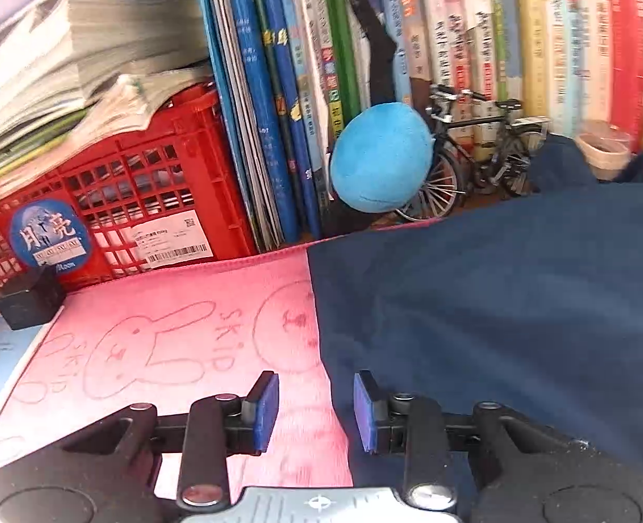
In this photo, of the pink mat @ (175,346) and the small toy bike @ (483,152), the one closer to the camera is the pink mat.
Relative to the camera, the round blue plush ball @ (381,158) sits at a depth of 23.9 cm.
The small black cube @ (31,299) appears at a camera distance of 27.4 cm.
